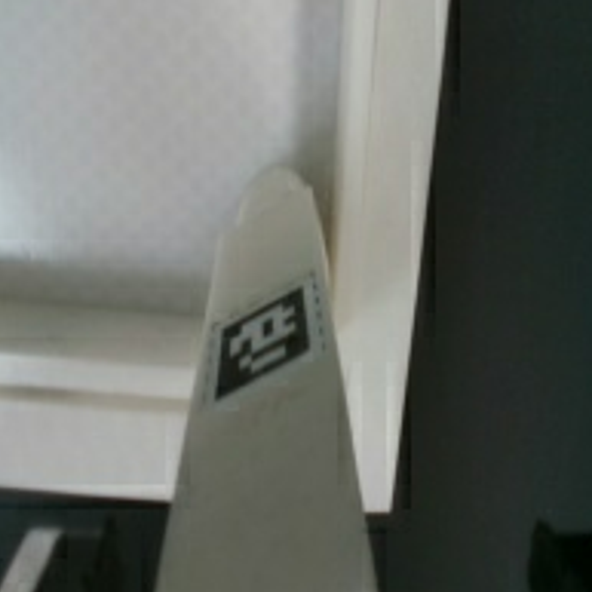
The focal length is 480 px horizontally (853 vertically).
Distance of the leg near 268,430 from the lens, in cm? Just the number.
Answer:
8.4
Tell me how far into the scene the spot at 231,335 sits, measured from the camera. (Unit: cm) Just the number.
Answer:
11.0
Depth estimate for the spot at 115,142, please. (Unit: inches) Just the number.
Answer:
6.8
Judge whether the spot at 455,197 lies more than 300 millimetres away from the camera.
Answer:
no
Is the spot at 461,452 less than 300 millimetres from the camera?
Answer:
yes
